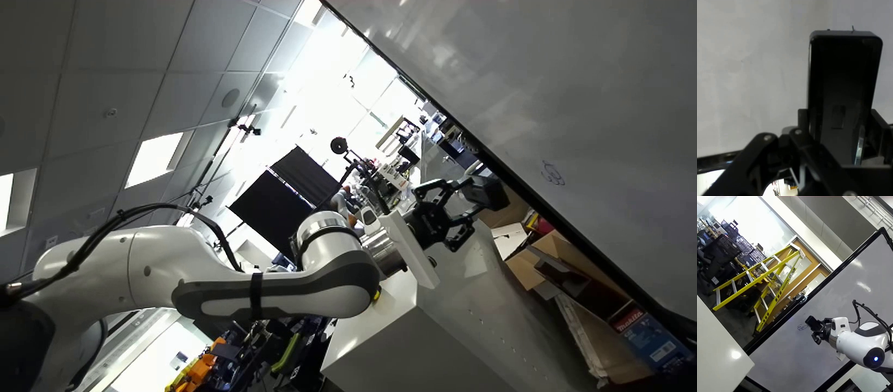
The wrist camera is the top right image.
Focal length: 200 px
1. Quick one: depth of the board at (718,68)?
[A] 369 millimeters [B] 149 millimeters [C] 95 millimeters [D] 235 millimeters
D
2. So how far is the duster at (844,71) from the board at (718,68)?
[A] 158 millimeters [B] 303 millimeters [C] 82 millimeters [D] 43 millimeters
A
3. Distance of the duster at (844,71) from the lens?
[A] 137 millimeters [B] 231 millimeters
A
4. Can you measure the spot at pixel (768,19) to the spot at pixel (703,91)?
[A] 67 millimeters [B] 194 millimeters [C] 114 millimeters [D] 39 millimeters
C
5. Tell me the distance from the camera to the spot at pixel (841,105).
[A] 76 millimeters [B] 148 millimeters [C] 288 millimeters [D] 39 millimeters
B
6. Kindly provide the distance between the spot at pixel (769,58) and the spot at pixel (841,105).
[A] 236 millimeters [B] 128 millimeters
B
7. In this picture, how far from the camera is the spot at pixel (703,91)?
[A] 152 millimeters [B] 241 millimeters
B
8. The spot at pixel (698,13) and the spot at pixel (783,98): which is further from the camera?
[A] the spot at pixel (783,98) [B] the spot at pixel (698,13)
A
